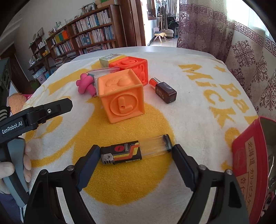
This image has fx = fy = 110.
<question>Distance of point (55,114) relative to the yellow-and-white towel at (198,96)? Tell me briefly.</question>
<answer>approx 0.227 m</answer>
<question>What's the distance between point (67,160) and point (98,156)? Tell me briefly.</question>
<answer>Best guess: 0.061 m.</answer>
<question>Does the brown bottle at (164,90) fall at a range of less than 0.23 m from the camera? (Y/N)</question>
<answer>Y</answer>
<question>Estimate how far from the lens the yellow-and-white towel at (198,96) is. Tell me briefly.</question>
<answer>0.169 m from the camera.</answer>
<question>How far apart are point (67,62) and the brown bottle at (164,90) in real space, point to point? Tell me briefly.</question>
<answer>roughly 0.571 m</answer>
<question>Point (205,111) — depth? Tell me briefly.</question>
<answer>It's roughly 0.147 m from the lens.</answer>
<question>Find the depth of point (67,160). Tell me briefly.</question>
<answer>It's 0.120 m away.</answer>
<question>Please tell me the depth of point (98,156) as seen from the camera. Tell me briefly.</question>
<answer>Point (98,156) sits about 0.108 m away.</answer>
